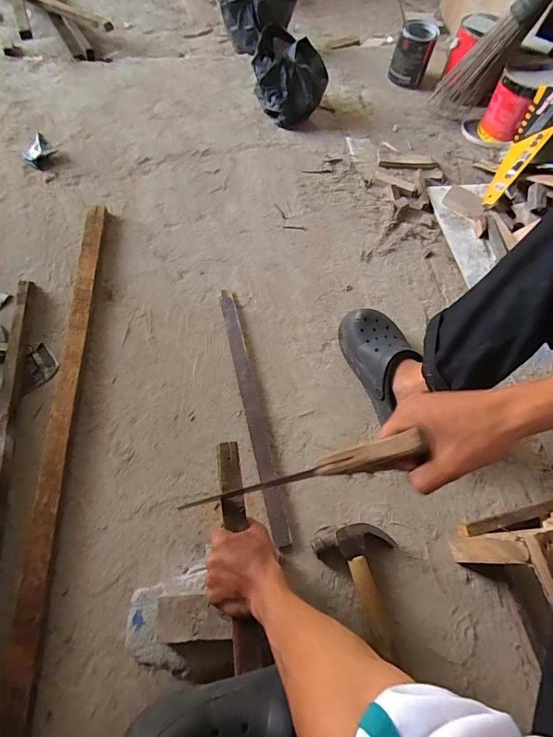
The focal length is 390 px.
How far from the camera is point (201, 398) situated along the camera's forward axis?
722mm

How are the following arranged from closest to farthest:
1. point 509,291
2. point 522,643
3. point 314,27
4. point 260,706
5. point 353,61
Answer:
point 260,706 → point 509,291 → point 522,643 → point 353,61 → point 314,27

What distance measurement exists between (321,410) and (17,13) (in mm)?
1471

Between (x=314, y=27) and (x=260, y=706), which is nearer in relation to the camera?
(x=260, y=706)

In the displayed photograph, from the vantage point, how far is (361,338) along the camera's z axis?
71.3 centimetres

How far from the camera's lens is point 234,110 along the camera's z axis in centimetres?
109.0

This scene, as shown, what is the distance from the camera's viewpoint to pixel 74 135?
3.280 feet

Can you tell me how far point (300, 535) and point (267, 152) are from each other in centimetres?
93.3

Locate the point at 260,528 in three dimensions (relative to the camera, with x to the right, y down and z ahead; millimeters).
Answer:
(-22, 213, 517)

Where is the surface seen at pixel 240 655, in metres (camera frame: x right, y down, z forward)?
(-0.042, 0.335, 0.451)

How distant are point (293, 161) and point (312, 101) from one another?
0.574ft

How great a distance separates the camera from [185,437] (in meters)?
0.695

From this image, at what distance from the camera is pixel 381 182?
0.980 meters

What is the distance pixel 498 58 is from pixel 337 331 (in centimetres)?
85.1

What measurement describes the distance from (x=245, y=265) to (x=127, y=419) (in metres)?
0.413

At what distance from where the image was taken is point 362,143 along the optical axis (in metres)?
1.053

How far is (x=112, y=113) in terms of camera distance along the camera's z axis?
104.0 centimetres

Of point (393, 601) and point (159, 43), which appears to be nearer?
point (393, 601)

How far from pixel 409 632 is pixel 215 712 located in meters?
0.338

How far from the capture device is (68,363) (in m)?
0.716

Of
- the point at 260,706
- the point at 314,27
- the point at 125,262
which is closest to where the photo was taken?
the point at 260,706

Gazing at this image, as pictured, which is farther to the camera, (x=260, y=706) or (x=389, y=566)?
(x=389, y=566)

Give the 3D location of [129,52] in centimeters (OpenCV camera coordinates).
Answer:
(-47.7, -102.6, 125.5)
